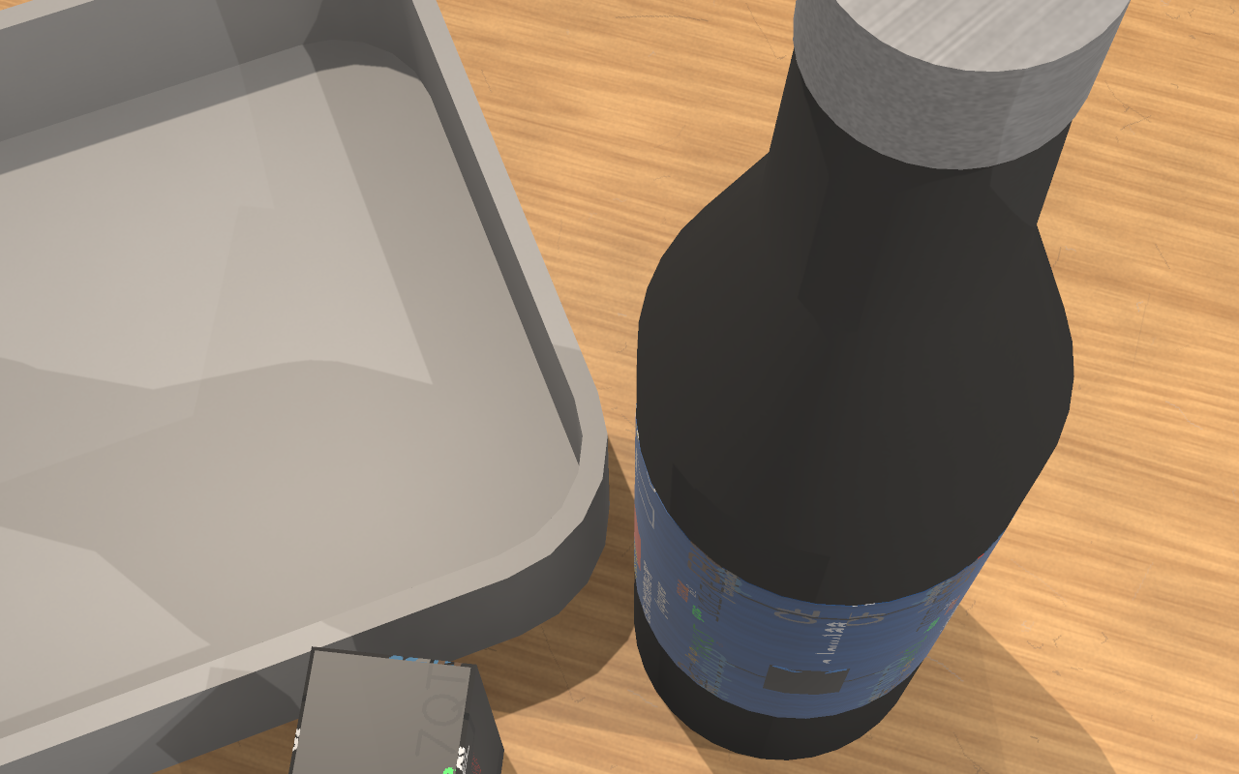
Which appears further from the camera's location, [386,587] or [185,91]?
[185,91]

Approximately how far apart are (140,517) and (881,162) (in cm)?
24.7

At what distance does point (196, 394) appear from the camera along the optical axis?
1.279ft

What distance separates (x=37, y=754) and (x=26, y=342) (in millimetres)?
108

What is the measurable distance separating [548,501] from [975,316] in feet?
0.615

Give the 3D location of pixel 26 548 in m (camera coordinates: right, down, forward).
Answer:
(-0.125, 0.034, 0.377)

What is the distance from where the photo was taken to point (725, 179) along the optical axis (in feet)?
1.356

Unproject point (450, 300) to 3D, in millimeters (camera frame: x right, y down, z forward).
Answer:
(-38, -19, 398)

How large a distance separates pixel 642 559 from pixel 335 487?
0.098 metres

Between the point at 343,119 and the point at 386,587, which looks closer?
the point at 386,587

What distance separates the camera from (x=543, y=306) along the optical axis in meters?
0.355

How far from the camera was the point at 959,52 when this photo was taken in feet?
0.508

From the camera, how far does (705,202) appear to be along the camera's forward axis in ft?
1.348

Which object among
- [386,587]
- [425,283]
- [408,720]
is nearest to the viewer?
[408,720]

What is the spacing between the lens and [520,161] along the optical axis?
415mm

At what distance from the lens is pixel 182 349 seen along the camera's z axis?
0.394 meters

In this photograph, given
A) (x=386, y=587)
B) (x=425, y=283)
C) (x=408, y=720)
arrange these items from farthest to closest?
(x=425, y=283), (x=386, y=587), (x=408, y=720)

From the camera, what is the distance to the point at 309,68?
1.384 ft

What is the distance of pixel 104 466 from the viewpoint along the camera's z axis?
383mm

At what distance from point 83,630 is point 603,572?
0.108 meters

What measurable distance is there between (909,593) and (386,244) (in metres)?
0.187

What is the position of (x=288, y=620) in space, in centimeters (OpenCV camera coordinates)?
(-6.8, 4.8, 37.0)
